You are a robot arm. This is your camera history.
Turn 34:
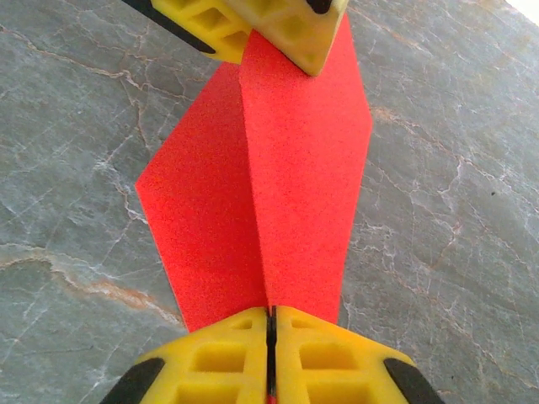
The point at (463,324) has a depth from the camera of sixteen centimetres.
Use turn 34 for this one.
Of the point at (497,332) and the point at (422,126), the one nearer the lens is the point at (497,332).
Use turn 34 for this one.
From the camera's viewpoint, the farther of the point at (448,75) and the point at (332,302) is the point at (448,75).
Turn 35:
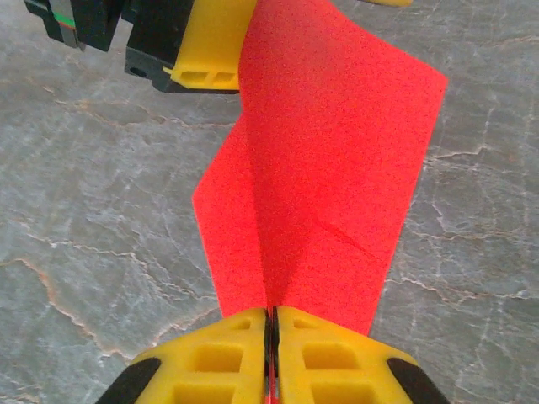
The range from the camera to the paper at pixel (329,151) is fifteen centimetres.
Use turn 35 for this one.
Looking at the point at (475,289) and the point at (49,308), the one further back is the point at (49,308).
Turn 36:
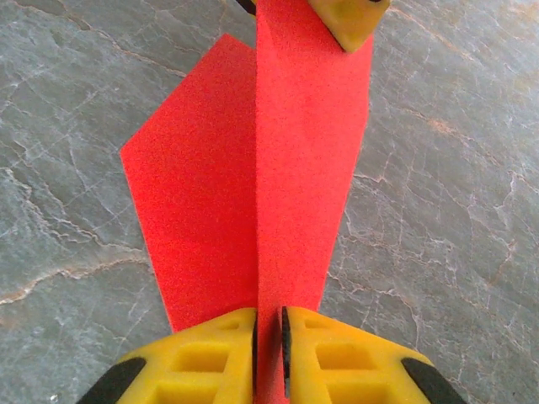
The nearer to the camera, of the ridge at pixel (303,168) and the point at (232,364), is the point at (232,364).
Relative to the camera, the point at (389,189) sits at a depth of seventeen centimetres.
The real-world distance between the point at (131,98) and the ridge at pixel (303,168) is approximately eight centimetres.
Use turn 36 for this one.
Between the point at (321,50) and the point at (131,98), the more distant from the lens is the point at (131,98).
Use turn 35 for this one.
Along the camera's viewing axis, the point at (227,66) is thirteen centimetres out.
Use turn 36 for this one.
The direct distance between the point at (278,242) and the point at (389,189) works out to eight centimetres.
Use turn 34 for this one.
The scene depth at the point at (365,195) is seventeen centimetres.
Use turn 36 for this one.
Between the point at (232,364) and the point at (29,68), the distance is fourteen centimetres.
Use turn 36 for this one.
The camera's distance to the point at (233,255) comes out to twelve centimetres.
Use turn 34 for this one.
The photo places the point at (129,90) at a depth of sixteen centimetres.
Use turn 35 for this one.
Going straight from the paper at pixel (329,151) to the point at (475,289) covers eight centimetres.
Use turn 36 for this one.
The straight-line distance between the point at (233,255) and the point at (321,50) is eight centimetres.
